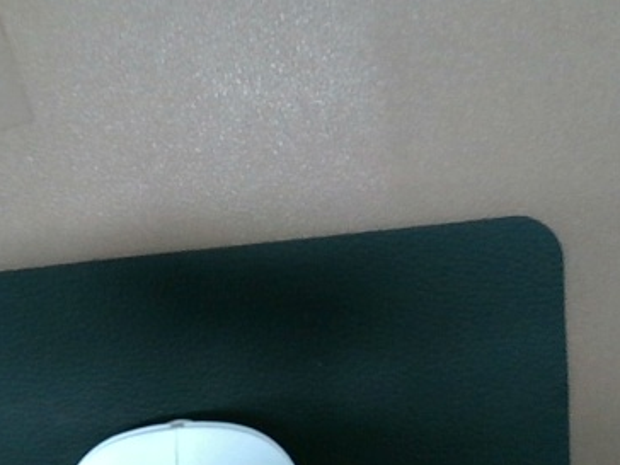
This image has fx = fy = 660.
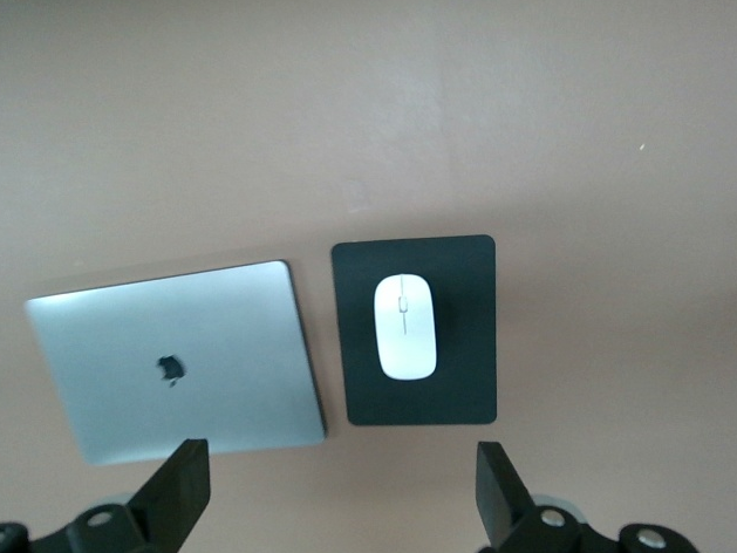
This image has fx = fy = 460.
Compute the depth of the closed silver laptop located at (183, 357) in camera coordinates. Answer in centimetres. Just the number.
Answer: 49.9
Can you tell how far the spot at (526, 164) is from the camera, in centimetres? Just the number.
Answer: 42.0
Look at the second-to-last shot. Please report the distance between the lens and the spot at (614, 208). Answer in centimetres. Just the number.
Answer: 16.1
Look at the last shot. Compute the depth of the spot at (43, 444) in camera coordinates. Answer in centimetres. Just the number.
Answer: 56.2
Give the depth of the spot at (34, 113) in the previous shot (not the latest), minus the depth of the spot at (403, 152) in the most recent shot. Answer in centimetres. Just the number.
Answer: -28.5
